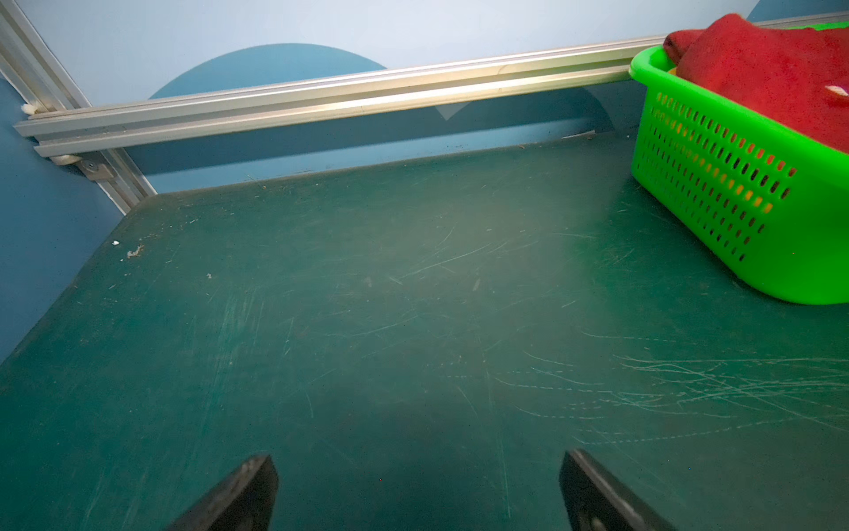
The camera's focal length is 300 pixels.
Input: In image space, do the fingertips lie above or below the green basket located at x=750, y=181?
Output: Below.
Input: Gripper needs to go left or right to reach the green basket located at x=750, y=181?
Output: right
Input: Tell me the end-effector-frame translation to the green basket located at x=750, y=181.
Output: 20.6 cm right, 5.2 cm up, 12.7 cm forward.
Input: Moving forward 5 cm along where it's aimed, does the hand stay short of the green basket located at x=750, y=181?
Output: Yes.
